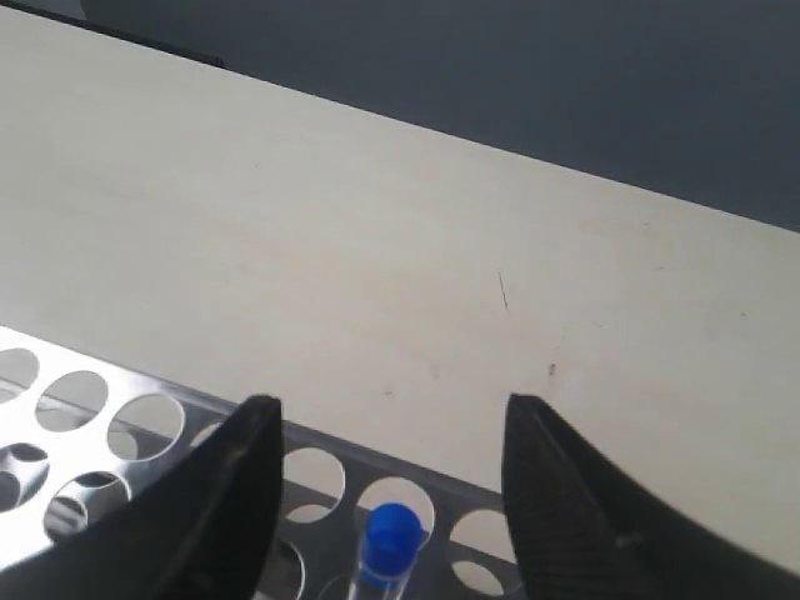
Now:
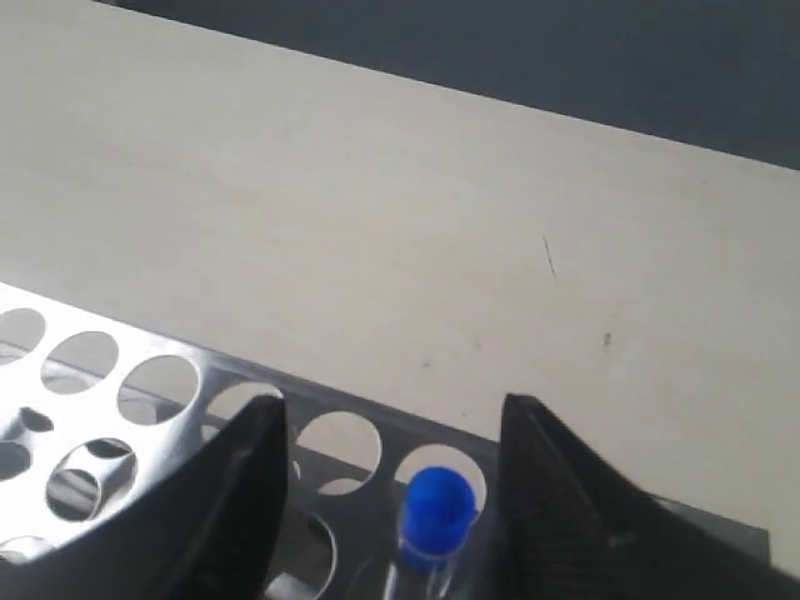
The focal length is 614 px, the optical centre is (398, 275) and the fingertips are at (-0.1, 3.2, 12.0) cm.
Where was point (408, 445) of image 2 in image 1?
[369, 478]
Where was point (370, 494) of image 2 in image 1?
[335, 522]
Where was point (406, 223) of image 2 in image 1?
[370, 256]
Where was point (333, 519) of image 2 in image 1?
[301, 544]
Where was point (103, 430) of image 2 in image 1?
[92, 465]
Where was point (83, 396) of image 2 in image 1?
[74, 433]
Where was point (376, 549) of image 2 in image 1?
[340, 570]
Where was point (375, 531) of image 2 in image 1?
[339, 554]
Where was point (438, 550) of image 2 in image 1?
[390, 572]
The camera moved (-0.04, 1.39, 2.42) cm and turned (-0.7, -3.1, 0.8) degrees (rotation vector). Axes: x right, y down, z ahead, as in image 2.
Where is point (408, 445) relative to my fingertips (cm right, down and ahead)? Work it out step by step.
Match in image 1: (369, 478)
Lens distortion: small
Corrected for the turn = (369, 478) rotated by (0.7, 3.1, -0.8) degrees = (405, 470)
Shift in y = 470 − 445 = 25 px
Pixels from centre = 470 − 275 = 195 px
Depth = (focal length × move down − pixels from centre × move ahead) ÷ shift = (614 × 1.39 − 195 × 2.42) ÷ 25 = (853.46 − 471.9) ÷ 25 = 381.56 ÷ 25 = 15.3 cm
Right of the camera = (x − centre x) × depth ÷ focal length = (408 − 398) × 15.3 ÷ 614 = 0.2 cm
Down from the camera = (y − centre y) × depth ÷ focal length = (445 − 275) × 15.3 ÷ 614 = 4.2 cm
Offset = (right, down, depth) − fingertips = (0.2, 4.2, 15.3) − (-0.1, 3.2, 12.0) = (0.3, 1.0, 3.3) cm
Would the fingertips close on that exact spot? no
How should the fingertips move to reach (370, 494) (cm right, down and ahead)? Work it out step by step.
Match in image 1: (335, 522)
Lens distortion: small
Corrected for the turn = (335, 522) rotated by (0.7, 3.1, -0.8) degrees = (372, 513)
Shift in y = 513 − 494 = 19 px
Pixels from centre = 513 − 275 = 238 px
Depth = (focal length × move down − pixels from centre × move ahead) ÷ shift = (614 × 1.39 − 238 × 2.42) ÷ 19 = (853.46 − 575.96) ÷ 19 = 277.5 ÷ 19 = 14.6 cm
Right of the camera = (x − centre x) × depth ÷ focal length = (370 − 398) × 14.6 ÷ 614 = -0.7 cm
Down from the camera = (y − centre y) × depth ÷ focal length = (494 − 275) × 14.6 ÷ 614 = 5.2 cm
Offset = (right, down, depth) − fingertips = (-0.7, 5.2, 14.6) − (-0.1, 3.2, 12.0) = (-0.6, 2.0, 2.6) cm
Would the fingertips close on that exact spot? no
